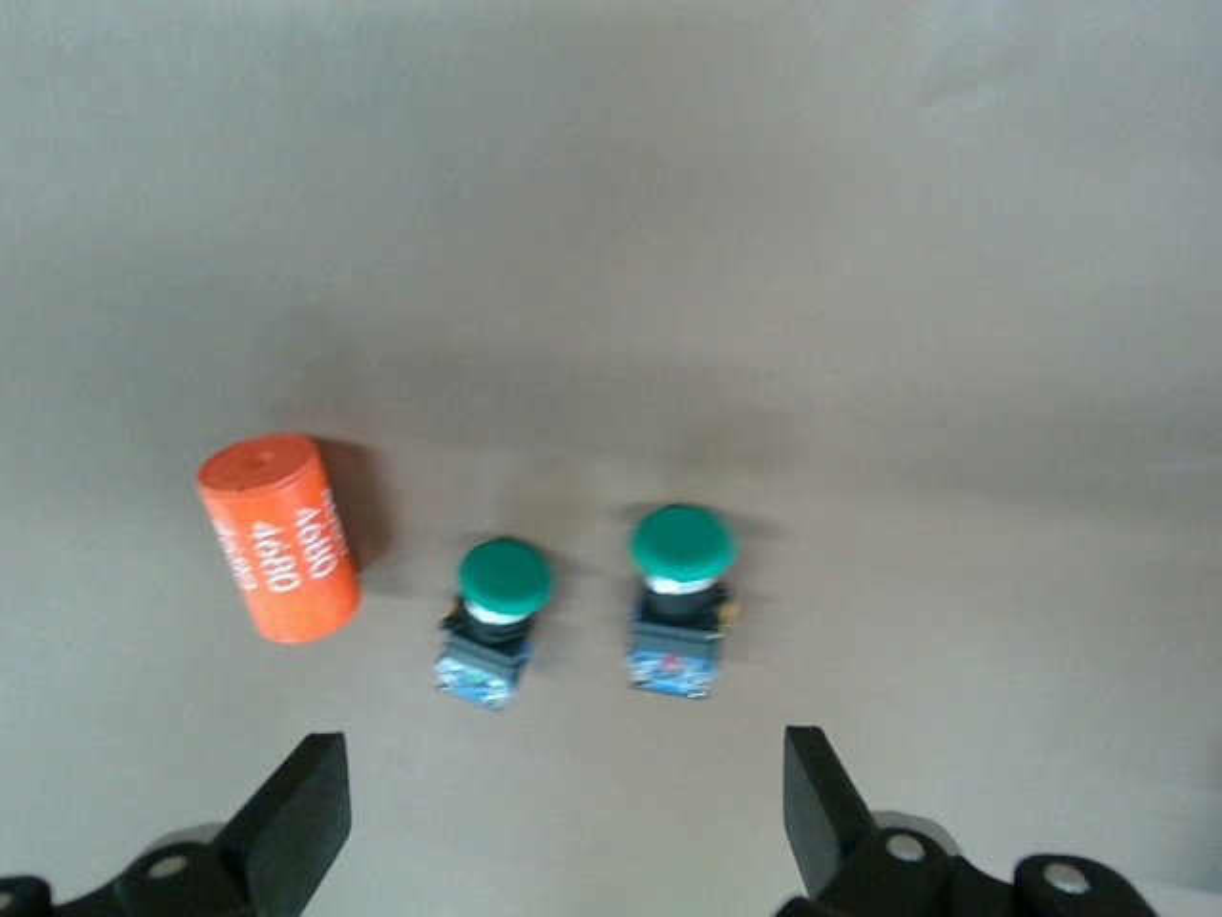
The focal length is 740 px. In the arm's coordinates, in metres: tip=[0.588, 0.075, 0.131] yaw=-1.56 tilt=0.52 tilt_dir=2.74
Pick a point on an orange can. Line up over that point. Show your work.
Orange can: at (264, 488)
Where the gripper would land: (669, 440)
Offset right in the image ≈ -0.151 m
Offset up in the image ≈ -0.015 m
Image right, in the arm's axes = (cos(yaw), sin(yaw)) = (cos(-1.56), sin(-1.56)) = (0.011, -1.000)
Image up, in the arm's axes = (-sin(yaw), cos(yaw)) = (1.000, 0.011)
Move = offset right × image right + offset up × image up = -0.151 × (0.011, -1.000) + (-0.015) × (1.000, 0.011) = (-0.017, 0.151) m
Target = tip + move = (0.588, 0.075) + (-0.017, 0.151) = (0.571, 0.226) m
Distance to move = √((-0.017)² + 0.151²) = 0.152 m
Lined up before moving (within 0.02 m)? 0.152 ≥ 0.02, so no
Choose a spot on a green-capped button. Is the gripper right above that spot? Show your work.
Green-capped button: at (503, 574)
Where the gripper would land: (669, 440)
Offset right in the image ≈ -0.065 m
Offset up in the image ≈ -0.059 m
Image right, in the arm's axes = (cos(yaw), sin(yaw)) = (cos(-1.56), sin(-1.56)) = (0.011, -1.000)
Image up, in the arm's axes = (-sin(yaw), cos(yaw)) = (1.000, 0.011)
Move = offset right × image right + offset up × image up = -0.065 × (0.011, -1.000) + (-0.059) × (1.000, 0.011) = (-0.060, 0.064) m
Target = tip + move = (0.588, 0.075) + (-0.060, 0.064) = (0.528, 0.139) m
Distance to move = √((-0.060)² + 0.064²) = 0.088 m
Lined up (within 0.02 m)? 0.088 ≥ 0.02, so no
